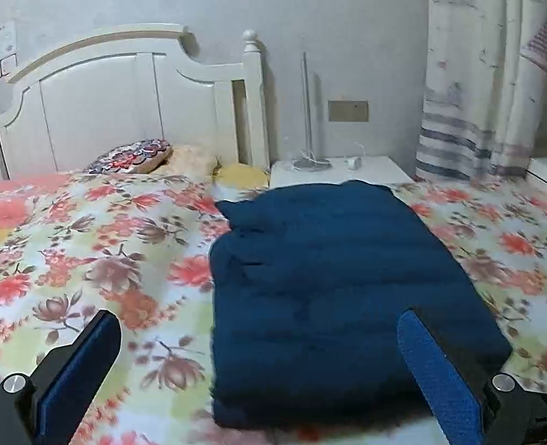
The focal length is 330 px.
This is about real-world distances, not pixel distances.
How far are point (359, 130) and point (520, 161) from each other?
31.17 inches

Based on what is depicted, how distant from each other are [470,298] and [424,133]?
1.044 metres

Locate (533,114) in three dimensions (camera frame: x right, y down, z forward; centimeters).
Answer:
(64.7, -26.2, 61.0)

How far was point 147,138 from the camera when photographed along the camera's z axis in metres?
1.390

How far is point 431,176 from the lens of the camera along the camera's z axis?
1124mm

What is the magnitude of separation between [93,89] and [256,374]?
1527mm

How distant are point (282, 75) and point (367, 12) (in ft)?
1.517

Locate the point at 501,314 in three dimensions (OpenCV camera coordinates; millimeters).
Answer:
(283, 114, 332)

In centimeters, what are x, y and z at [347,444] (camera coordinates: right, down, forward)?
(6.3, 18.4, 22.9)

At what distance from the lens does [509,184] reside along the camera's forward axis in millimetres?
697

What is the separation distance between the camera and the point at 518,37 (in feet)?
1.826

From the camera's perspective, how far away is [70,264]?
41.0 cm

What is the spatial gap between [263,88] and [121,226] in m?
0.991

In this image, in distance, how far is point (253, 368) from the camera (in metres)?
0.204

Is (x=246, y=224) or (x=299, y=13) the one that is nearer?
(x=246, y=224)

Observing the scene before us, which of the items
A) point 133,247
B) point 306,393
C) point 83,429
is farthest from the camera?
point 133,247

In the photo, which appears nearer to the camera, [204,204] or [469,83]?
[204,204]

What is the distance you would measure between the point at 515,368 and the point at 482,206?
16.97 inches

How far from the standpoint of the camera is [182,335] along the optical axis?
35.8 centimetres

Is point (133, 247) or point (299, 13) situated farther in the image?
point (299, 13)

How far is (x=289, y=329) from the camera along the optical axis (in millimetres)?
230

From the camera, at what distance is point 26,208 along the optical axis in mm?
1089

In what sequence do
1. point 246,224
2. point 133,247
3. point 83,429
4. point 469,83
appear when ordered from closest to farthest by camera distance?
point 83,429
point 246,224
point 133,247
point 469,83
